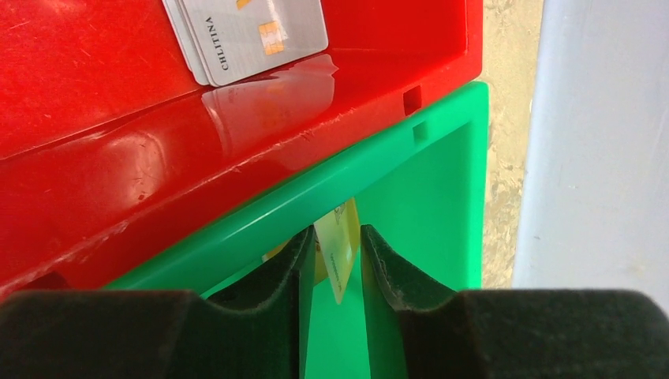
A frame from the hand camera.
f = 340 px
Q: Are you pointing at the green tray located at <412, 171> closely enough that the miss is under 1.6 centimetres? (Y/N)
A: N
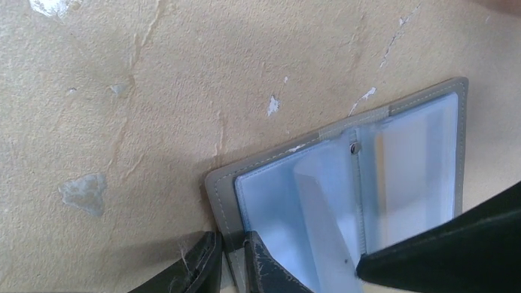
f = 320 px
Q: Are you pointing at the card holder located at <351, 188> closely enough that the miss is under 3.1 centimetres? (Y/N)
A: N
